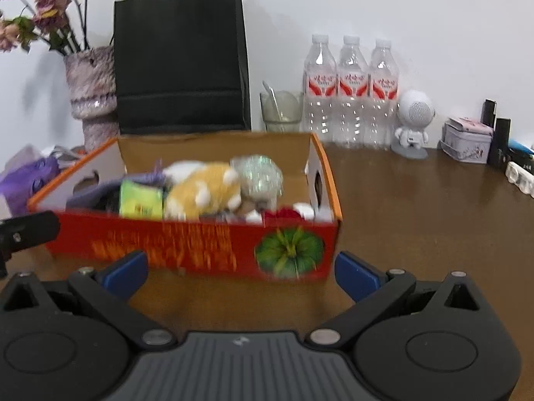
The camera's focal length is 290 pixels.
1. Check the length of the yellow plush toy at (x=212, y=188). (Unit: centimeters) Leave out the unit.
9.0
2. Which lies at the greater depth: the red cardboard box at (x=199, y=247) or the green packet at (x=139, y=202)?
green packet
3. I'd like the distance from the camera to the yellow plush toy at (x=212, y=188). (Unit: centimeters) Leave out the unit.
32.0
